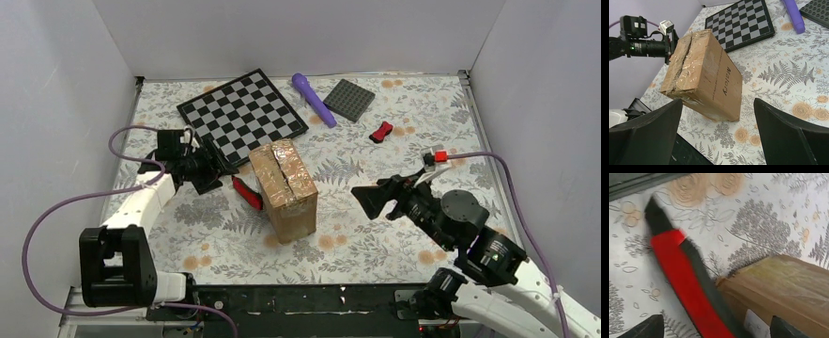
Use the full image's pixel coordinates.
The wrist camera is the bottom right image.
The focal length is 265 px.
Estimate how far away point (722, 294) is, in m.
0.251
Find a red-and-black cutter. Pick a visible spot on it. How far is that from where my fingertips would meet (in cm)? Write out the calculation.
Where the fingertips would meet: pixel (717, 321), depth ≈ 14.9 cm
Red-and-black cutter: pixel (698, 301), depth ≈ 20.1 cm
Ahead = object depth - fingertip depth = 20.1 - 14.9 = 5.2 cm
Right of the fingertips ≈ -1.5 cm
Down from the fingertips ≈ -0.9 cm
Distance = √(ahead² + right² + down²) = √(5.2² + (-1.5)² + (-0.9)²) = 5.5 cm
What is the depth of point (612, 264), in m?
0.190
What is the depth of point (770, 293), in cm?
21.9
